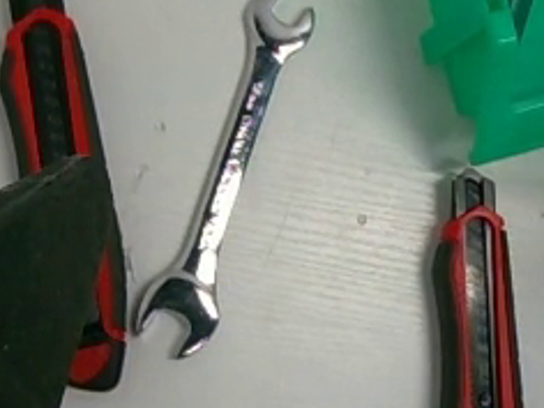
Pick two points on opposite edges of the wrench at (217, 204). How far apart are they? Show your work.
Real size ≈ 12.8 cm
Endpoints: (178, 317), (282, 21)
Size in the image = √((282 − 178)² + (317 − 21)²) = 314 px
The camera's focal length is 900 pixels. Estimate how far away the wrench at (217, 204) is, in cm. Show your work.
Distance = focal length × real size / size in the image = 900 × 12.8 / 314 = 36.7 cm
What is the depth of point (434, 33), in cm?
38.8
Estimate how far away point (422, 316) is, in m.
0.382
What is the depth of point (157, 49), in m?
0.372
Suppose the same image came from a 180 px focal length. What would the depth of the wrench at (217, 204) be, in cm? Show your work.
Distance = focal length × real size / size in the image = 180 × 12.8 / 314 = 7.3 cm
